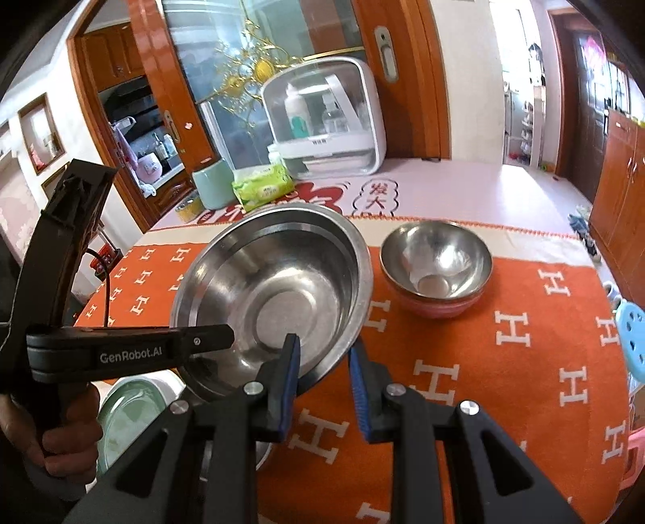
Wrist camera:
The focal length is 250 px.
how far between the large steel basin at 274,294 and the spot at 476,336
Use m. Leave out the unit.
0.209

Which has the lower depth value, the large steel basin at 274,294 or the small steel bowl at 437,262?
large steel basin

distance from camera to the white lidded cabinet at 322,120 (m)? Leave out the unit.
0.491

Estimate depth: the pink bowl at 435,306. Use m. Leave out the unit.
0.196

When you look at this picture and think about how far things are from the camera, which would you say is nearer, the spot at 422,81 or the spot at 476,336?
spot at 476,336

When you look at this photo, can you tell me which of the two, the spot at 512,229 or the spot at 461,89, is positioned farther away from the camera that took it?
spot at 461,89

